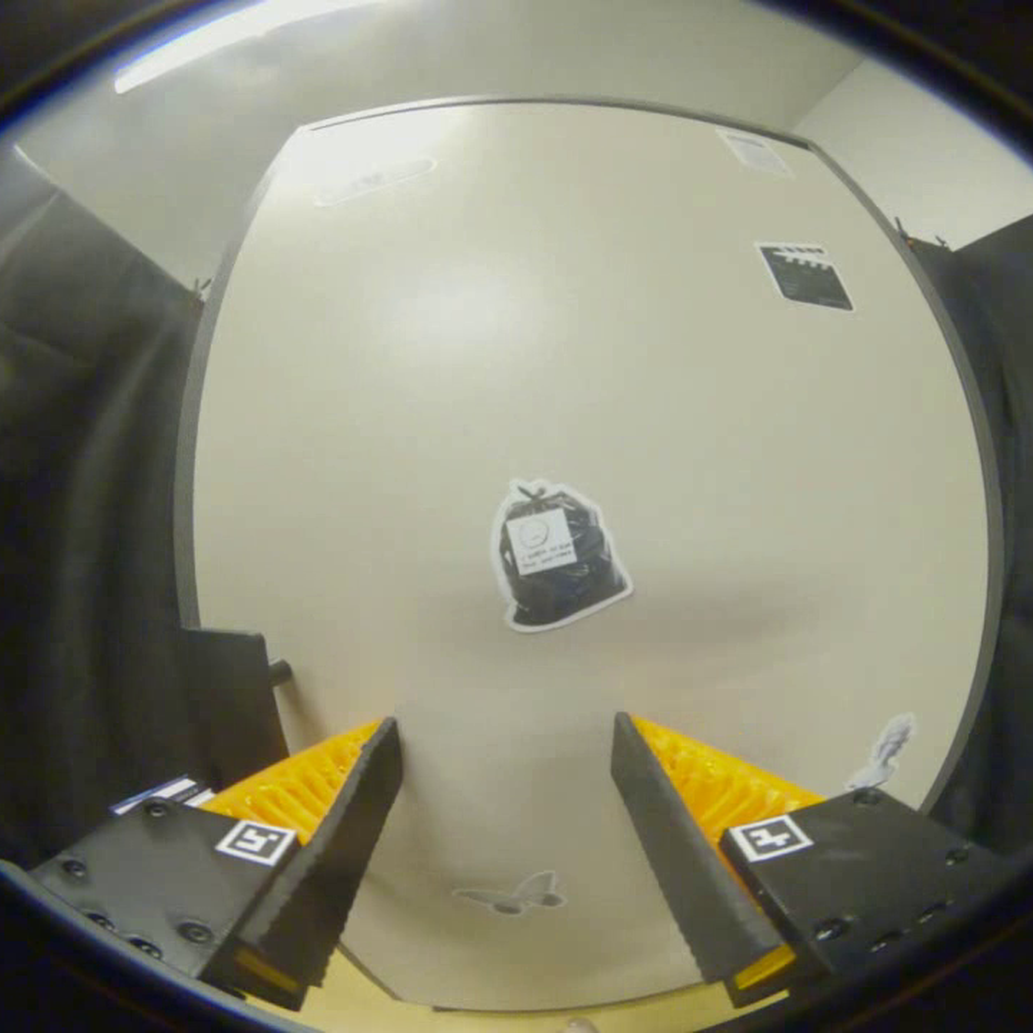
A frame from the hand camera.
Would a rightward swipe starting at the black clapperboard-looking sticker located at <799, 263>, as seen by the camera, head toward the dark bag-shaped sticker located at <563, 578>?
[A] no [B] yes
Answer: A
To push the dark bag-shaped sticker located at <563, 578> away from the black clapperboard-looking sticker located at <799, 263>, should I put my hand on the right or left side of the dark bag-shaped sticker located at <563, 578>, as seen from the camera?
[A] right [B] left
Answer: A
